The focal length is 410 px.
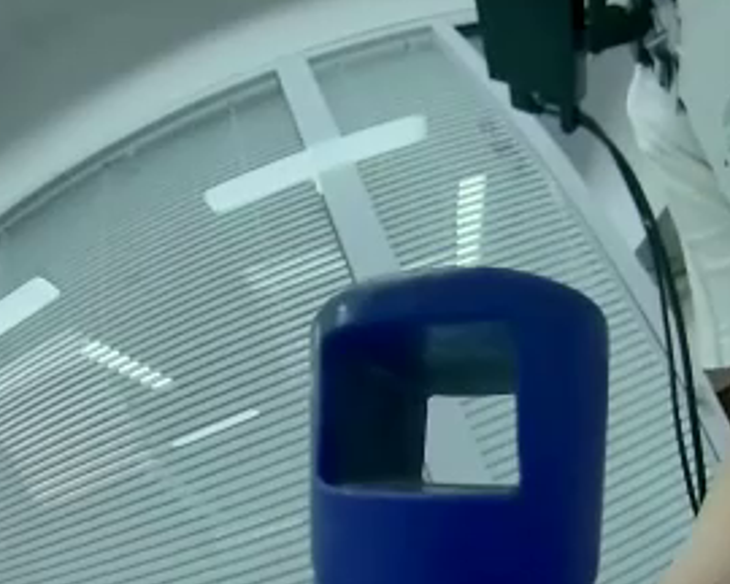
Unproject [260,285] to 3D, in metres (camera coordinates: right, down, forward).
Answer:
(-0.235, -0.019, 0.929)

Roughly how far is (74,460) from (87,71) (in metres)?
1.672

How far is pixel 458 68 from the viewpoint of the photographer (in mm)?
1200

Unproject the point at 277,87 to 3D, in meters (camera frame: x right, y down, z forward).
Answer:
(-0.284, -0.661, 1.292)

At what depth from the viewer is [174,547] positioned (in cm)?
67.3

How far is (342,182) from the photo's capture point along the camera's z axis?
1026 mm

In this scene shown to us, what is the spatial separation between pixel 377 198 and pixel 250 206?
12.89 inches

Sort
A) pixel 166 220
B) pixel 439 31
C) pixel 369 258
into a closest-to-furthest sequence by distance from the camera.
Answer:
pixel 369 258 → pixel 166 220 → pixel 439 31

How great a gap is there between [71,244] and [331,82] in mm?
929

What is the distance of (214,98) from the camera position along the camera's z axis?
1.307 meters

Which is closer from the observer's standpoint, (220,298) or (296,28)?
(220,298)

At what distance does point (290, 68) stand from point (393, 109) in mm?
415

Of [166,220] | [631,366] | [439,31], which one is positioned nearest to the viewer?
[631,366]

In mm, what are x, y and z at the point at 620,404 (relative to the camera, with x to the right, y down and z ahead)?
(490, 202, 678)

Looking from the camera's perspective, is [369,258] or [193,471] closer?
[193,471]

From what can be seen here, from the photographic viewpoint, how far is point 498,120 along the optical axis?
3.491 ft

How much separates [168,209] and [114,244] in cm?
18.6

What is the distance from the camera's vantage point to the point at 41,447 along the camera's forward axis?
843 mm

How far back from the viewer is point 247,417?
2.558ft

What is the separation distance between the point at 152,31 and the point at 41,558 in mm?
1984

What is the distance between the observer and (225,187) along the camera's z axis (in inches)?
43.61

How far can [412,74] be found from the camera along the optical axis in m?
1.216

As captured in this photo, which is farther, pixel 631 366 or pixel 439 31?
pixel 439 31
